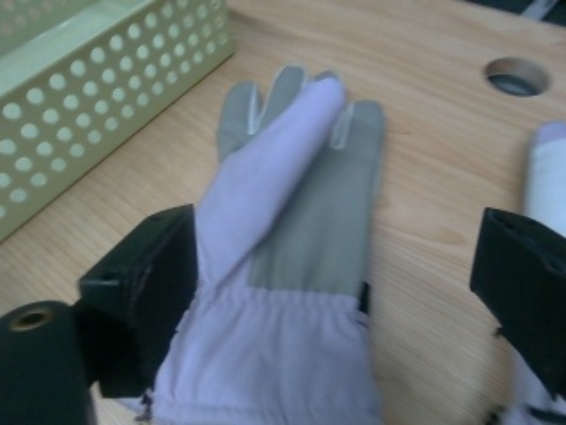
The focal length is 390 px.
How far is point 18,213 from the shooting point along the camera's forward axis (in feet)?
0.818

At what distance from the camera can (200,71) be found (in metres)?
0.319

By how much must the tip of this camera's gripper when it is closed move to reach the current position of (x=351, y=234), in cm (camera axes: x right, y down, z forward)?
(2.3, 0.5, 9.0)

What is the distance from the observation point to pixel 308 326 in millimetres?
173

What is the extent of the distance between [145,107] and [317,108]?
147mm

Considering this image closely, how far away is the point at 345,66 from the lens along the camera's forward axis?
0.324 meters

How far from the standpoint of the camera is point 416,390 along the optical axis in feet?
0.595

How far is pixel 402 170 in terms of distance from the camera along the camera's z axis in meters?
0.255

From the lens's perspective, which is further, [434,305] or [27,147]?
[27,147]

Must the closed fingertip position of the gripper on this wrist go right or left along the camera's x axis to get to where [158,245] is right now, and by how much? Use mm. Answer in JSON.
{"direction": "left", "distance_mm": 38}

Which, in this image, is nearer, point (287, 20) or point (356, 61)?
point (356, 61)

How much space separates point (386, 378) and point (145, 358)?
0.485 feet

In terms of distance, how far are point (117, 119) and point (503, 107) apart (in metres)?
0.283

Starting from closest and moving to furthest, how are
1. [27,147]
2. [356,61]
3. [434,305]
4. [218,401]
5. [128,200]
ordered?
[218,401]
[434,305]
[27,147]
[128,200]
[356,61]

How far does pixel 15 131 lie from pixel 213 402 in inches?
7.35

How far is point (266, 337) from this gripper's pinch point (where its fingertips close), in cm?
8.0

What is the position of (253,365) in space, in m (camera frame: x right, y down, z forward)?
(-0.012, 0.065, 0.164)

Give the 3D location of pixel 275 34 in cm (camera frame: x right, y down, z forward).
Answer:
(-0.7, -16.6, 35.7)

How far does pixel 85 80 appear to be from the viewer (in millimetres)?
242

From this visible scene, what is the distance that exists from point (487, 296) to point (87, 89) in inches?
9.95

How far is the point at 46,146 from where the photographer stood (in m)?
0.243

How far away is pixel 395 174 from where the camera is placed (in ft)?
0.832

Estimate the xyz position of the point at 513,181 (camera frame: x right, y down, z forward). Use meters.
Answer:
(0.150, -0.020, 0.242)

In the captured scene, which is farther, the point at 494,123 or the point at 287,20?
the point at 287,20

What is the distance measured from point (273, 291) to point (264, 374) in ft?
0.127

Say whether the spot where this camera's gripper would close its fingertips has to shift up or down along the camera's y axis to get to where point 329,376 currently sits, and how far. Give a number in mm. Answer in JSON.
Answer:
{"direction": "down", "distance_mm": 64}

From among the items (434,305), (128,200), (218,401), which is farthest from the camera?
(128,200)
